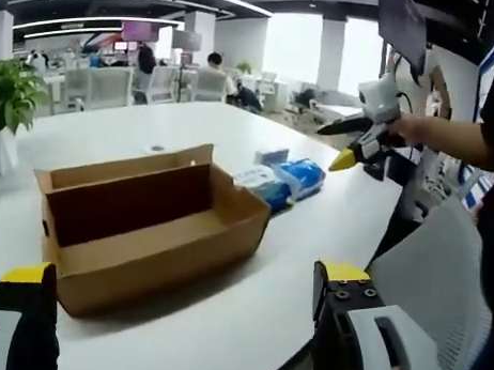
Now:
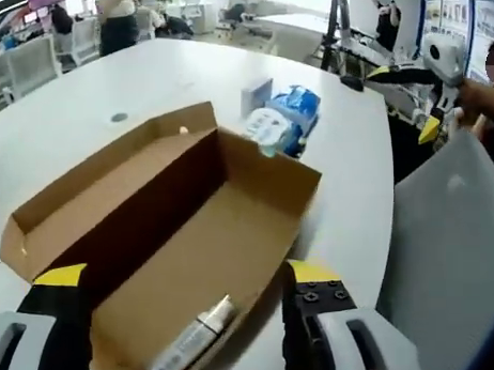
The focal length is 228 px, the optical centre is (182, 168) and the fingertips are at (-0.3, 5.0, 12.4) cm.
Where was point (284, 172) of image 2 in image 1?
[244, 204]
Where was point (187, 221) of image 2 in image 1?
[165, 222]
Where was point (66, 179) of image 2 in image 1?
[97, 167]
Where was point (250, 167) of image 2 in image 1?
[225, 198]
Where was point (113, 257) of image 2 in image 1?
[96, 218]
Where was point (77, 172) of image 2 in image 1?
[106, 166]
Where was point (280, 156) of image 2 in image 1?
[246, 191]
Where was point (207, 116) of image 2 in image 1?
[208, 154]
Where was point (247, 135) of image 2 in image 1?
[235, 177]
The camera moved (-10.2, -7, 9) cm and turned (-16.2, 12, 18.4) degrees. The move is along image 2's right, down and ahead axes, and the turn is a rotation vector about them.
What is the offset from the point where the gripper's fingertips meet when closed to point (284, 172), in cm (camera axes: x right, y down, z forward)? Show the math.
In image 1: (244, 204)
Lens distortion: small
Corrected for the turn = (244, 204) rotated by (16.2, -12, -18.4) degrees = (193, 127)
Shift in x = 193 - 284 = -91 px
Pixels from centre = 193 - 182 = 11 px
Depth = (focal length * move right - pixels from centre * move ahead) / shift = (228 * (-10.2) - 11 * 9) / (-91) = (-2325.6 - 99) / (-91) = -2424.6 / (-91) = 26.6 cm
Right of the camera ~ 13.0 cm
Down from the camera ~ 0.6 cm
From the fingertips = (right, down, depth) - fingertips = (13.0, 0.6, 26.6) - (-0.3, 5.0, 12.4) = (13.3, -4.4, 14.2) cm
Between the fingers? no
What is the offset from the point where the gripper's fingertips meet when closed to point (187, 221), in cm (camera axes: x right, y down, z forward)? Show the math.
In image 1: (165, 222)
Lens distortion: small
Corrected for the turn = (165, 222) rotated by (16.2, -12, -18.4) degrees = (125, 168)
Shift in x = 125 - 187 = -62 px
Pixels from centre = 125 - 182 = -57 px
Depth = (focal length * move right - pixels from centre * move ahead) / shift = (228 * (-10.2) - (-57) * 9) / (-62) = (-2325.6 - (-513)) / (-62) = -1812.6 / (-62) = 29.2 cm
Right of the camera ~ 0.7 cm
Down from the camera ~ 7.1 cm
From the fingertips = (right, down, depth) - fingertips = (0.7, 7.1, 29.2) - (-0.3, 5.0, 12.4) = (1.0, 2.1, 16.8) cm
Between the fingers? no
